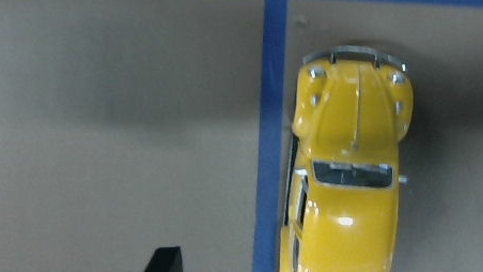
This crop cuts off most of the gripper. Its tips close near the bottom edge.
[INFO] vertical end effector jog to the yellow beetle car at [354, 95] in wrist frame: Up by 48 mm.
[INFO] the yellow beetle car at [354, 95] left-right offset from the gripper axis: Right by 12 mm.
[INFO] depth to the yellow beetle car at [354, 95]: 194 mm.
